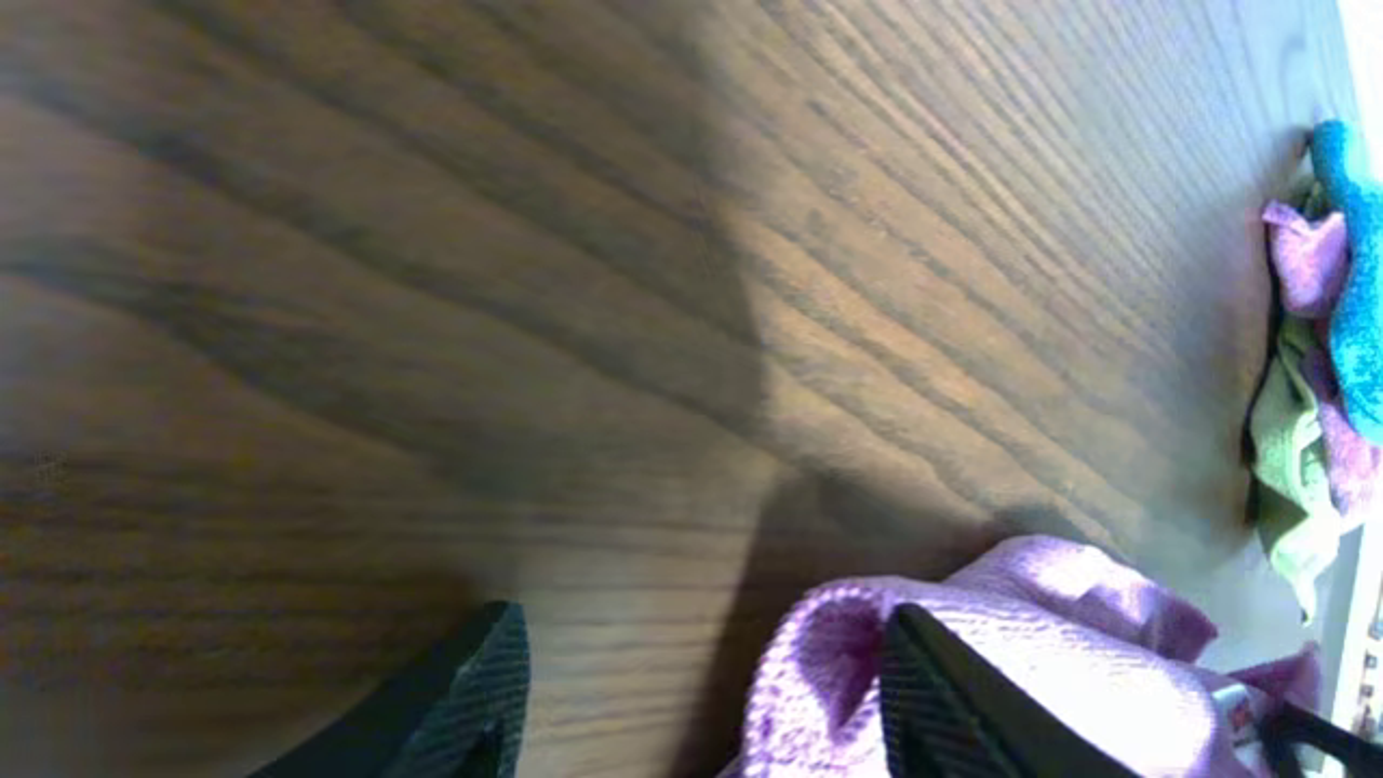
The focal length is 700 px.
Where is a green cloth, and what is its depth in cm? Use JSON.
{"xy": [1299, 517], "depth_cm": 38.1}
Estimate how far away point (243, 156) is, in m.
0.07
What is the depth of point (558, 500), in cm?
10.4
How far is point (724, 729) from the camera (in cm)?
13.4
